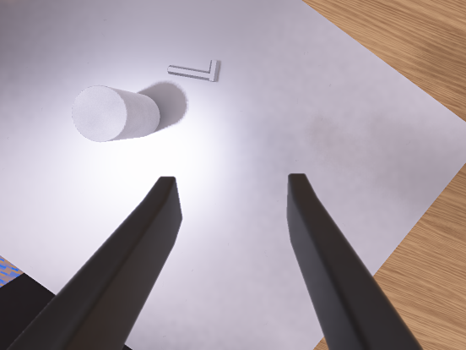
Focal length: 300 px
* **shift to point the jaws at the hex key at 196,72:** left 0.05 metres / up 0.01 metres
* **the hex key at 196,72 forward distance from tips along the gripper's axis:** 0.20 metres
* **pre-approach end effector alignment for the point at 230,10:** left 0.01 metres / up 0.06 metres
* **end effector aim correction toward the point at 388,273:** right 0.16 metres / down 0.19 metres
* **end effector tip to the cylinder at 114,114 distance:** 0.16 metres
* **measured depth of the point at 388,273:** 0.32 metres
